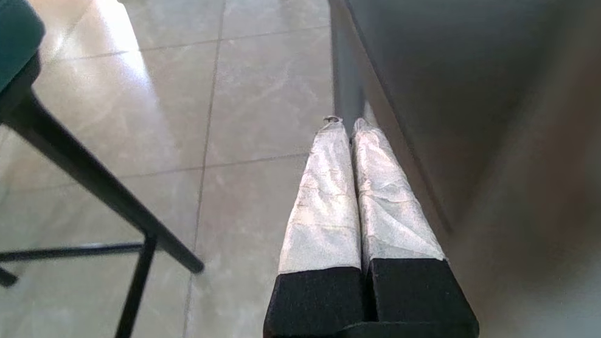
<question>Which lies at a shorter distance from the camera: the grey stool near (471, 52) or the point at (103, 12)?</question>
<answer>grey stool near (471, 52)</answer>
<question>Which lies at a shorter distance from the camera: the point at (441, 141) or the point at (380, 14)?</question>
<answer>point at (441, 141)</answer>
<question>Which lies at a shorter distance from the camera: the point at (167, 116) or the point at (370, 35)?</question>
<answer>point at (370, 35)</answer>
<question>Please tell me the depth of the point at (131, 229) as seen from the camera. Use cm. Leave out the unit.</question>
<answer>93.6</answer>
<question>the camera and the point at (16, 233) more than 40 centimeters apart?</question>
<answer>yes</answer>
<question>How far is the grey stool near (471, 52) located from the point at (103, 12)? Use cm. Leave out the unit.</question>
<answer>178.4</answer>
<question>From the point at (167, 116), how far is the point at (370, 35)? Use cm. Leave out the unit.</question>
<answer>97.5</answer>
